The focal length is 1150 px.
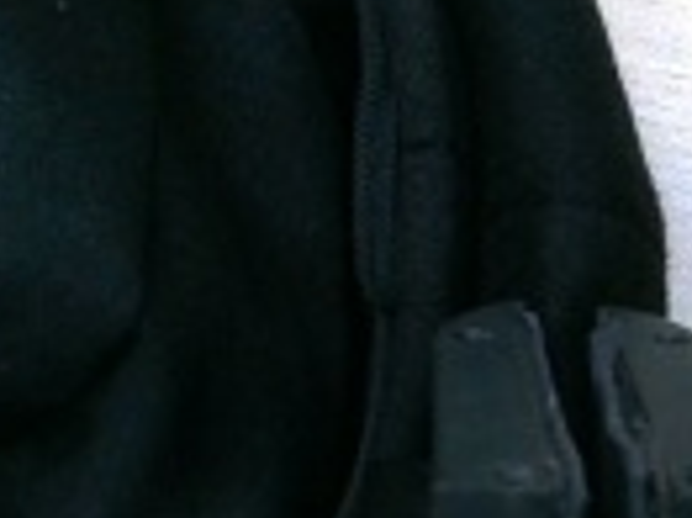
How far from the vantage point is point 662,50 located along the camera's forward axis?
16.2 centimetres

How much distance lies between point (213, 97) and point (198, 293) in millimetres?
21

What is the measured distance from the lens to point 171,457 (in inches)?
4.37

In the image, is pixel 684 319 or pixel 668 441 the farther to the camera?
pixel 684 319

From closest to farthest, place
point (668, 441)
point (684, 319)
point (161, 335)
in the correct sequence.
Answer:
point (668, 441), point (161, 335), point (684, 319)

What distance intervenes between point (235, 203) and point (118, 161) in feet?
0.052

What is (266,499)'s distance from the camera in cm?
11.5

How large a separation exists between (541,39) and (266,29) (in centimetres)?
2.9

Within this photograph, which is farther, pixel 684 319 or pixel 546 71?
pixel 684 319

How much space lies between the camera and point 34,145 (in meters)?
0.101

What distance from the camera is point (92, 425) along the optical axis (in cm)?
11.0

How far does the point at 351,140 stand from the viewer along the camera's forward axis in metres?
0.128

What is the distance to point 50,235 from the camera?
10.0 centimetres

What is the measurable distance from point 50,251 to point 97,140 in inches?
0.45

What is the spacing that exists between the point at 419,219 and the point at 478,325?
0.016 m

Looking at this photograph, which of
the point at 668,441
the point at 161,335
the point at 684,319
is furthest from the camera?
the point at 684,319

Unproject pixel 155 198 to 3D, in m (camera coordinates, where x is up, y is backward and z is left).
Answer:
(0.006, -0.112, 0.018)

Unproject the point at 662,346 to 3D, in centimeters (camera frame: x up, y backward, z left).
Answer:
(-0.7, -9.6, -2.7)

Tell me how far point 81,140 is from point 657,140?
0.085 meters

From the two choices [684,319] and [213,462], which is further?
[684,319]

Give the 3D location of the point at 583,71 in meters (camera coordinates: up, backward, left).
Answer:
(0.020, -0.121, -0.025)

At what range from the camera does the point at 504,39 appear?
0.405 feet

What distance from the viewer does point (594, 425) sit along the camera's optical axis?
0.301ft
